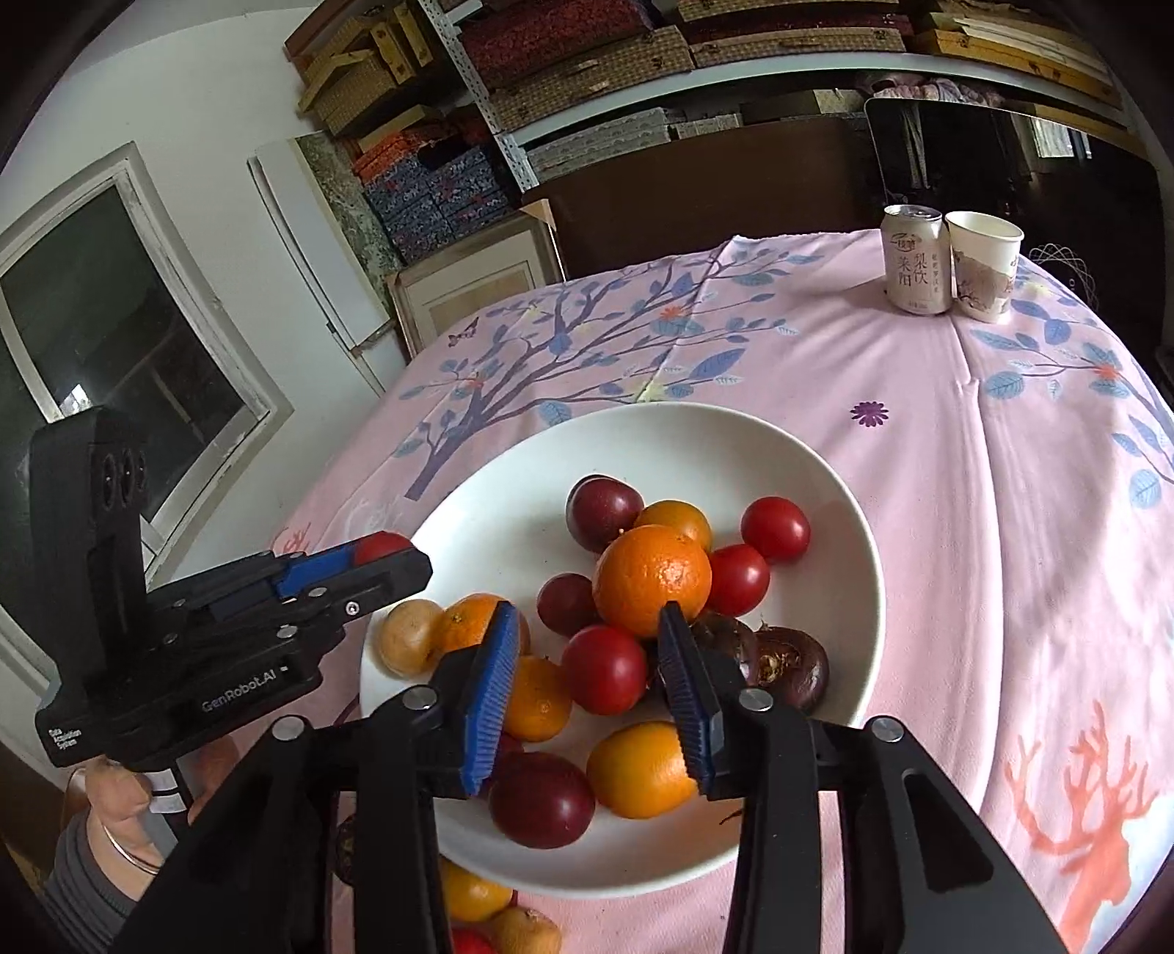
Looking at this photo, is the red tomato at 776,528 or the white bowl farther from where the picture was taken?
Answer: white bowl
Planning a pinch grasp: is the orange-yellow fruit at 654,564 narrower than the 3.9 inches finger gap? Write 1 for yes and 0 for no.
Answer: 1
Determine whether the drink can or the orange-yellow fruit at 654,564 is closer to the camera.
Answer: orange-yellow fruit
